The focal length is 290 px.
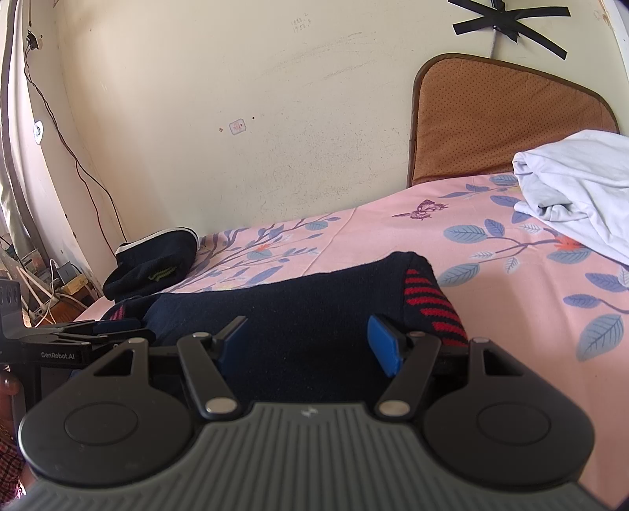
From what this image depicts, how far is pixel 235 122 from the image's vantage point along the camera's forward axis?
45.1 cm

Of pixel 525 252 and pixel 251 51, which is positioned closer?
pixel 525 252

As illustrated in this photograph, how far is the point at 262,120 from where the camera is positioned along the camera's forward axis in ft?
1.423

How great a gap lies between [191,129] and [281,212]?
0.239 meters

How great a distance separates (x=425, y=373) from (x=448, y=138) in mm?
367

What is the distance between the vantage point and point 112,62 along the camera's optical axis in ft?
1.554

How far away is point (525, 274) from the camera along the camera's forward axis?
0.170 m

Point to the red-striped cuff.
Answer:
[432, 307]

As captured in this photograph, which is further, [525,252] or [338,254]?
[338,254]

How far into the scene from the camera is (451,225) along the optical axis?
0.932ft

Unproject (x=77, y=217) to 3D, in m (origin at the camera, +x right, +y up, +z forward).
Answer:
(-0.795, 0.131, 0.766)

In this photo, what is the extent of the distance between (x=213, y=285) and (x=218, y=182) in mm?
221

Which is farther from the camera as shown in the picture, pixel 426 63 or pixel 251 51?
pixel 251 51

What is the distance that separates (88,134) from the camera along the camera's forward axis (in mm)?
623

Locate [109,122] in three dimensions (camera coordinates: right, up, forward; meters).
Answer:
(-0.516, 0.346, 0.568)

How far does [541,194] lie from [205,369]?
29.1cm

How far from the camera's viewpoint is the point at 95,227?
0.820 m

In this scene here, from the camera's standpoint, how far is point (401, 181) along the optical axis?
406 mm
